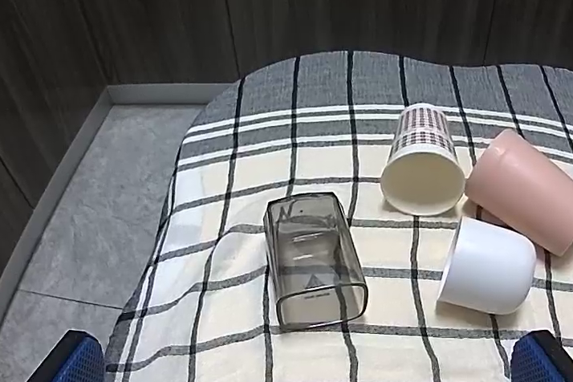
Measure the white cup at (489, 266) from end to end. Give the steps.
True size ~ 6.4 cm
Endpoints: (478, 310), (501, 226)
Size in pixels = sqrt((501 - 478)**2 + (310 - 226)**2) = 87 px
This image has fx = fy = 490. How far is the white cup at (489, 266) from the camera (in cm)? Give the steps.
Depth = focal length * true size / size in pixels = 490 * 6.4 / 87 = 36.0 cm
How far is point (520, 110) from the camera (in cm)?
52.8
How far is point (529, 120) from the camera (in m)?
0.517
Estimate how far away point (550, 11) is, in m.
0.945
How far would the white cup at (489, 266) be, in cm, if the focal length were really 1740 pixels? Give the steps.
Depth = focal length * true size / size in pixels = 1740 * 6.4 / 87 = 128.0 cm
